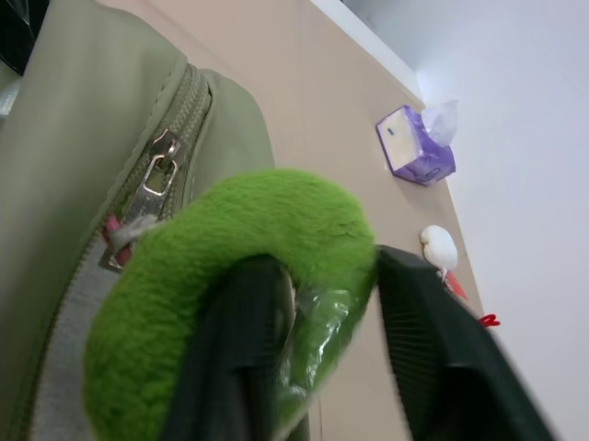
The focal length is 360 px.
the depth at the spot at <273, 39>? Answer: It's 17.8 inches away.
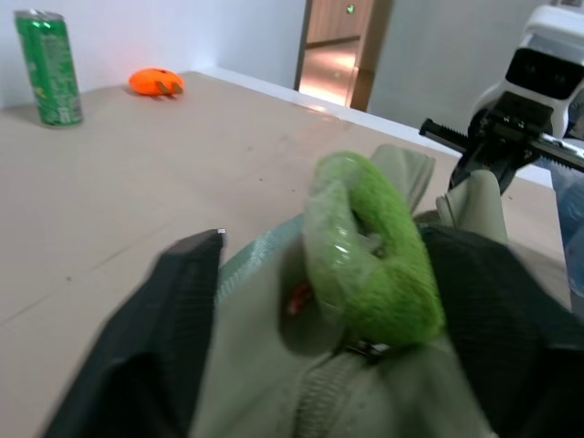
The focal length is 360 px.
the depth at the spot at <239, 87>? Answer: It's 30.6 inches away.
